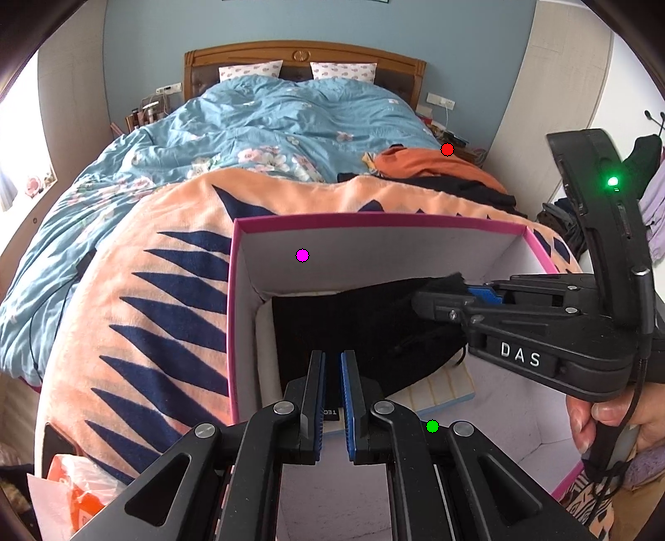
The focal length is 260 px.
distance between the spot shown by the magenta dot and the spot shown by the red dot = 73.6 inches.
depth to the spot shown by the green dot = 2.9 inches.
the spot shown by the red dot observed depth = 59.7 inches.
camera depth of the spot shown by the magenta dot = 8.0 inches.
